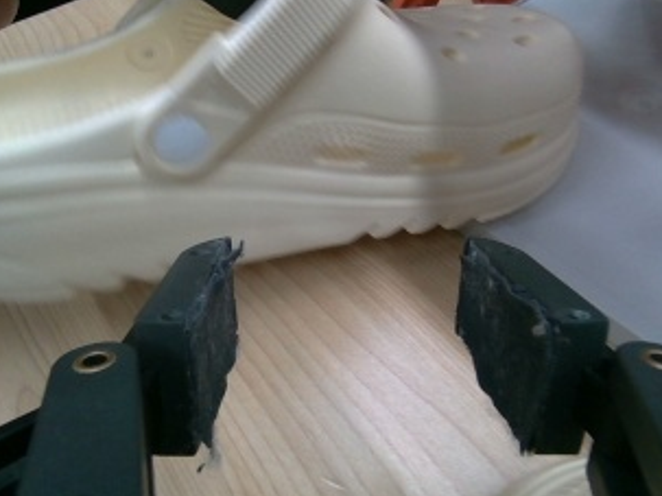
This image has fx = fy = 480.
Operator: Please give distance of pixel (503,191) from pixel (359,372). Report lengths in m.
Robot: My estimate is 0.092 meters.
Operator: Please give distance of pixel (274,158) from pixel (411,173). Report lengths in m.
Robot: My estimate is 0.052 meters.
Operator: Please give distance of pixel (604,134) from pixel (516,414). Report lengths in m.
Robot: My estimate is 0.214 meters.
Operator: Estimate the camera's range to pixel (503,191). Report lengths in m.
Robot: 0.193 meters or so.
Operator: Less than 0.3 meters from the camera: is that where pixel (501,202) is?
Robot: yep
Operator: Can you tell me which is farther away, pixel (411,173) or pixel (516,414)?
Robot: Pixel (411,173) is deeper.
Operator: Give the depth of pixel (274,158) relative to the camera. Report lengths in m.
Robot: Somewhere near 0.161 meters.
